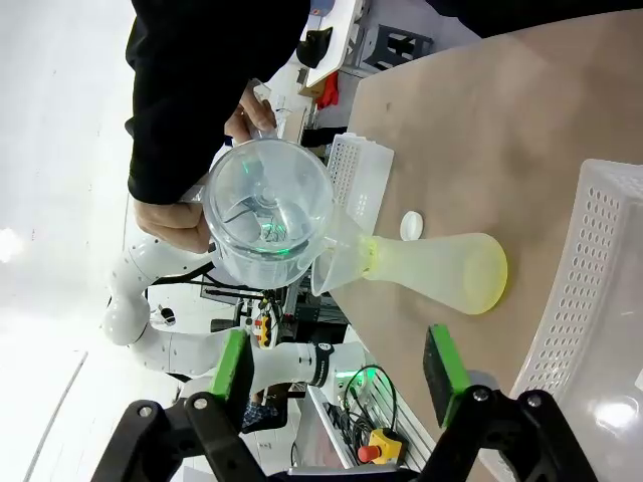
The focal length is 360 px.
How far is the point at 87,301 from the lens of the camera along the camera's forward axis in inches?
165.84

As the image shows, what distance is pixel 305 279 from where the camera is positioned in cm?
209.5

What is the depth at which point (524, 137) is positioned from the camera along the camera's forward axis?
39.5 cm

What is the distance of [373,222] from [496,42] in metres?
0.438

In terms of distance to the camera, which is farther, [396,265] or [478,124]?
[478,124]

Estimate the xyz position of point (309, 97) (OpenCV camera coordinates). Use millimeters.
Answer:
(-182, -2055, 4750)

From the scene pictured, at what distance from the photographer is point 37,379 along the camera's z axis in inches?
99.78

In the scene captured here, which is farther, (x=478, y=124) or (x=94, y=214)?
(x=94, y=214)

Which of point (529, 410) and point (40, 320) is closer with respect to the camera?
point (529, 410)

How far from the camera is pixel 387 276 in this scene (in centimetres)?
37.8

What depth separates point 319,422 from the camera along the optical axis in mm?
1081

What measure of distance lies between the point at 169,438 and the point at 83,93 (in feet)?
16.752

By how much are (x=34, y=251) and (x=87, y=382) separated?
2.397 m

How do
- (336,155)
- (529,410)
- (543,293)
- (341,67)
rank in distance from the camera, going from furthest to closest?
(341,67) > (336,155) > (543,293) > (529,410)

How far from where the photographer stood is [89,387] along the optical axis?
108.71 inches

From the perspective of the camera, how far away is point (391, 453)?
2.333 ft

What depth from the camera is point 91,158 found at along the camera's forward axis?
155.47 inches

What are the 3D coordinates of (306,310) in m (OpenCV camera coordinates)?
(-0.096, 0.383, 2.141)

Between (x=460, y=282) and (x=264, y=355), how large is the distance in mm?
629

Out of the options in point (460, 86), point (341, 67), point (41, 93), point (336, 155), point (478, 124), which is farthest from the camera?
point (41, 93)

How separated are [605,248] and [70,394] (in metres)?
3.692

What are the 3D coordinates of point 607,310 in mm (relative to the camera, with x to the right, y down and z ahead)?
(265, 60, 263)

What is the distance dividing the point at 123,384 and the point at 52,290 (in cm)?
218.8
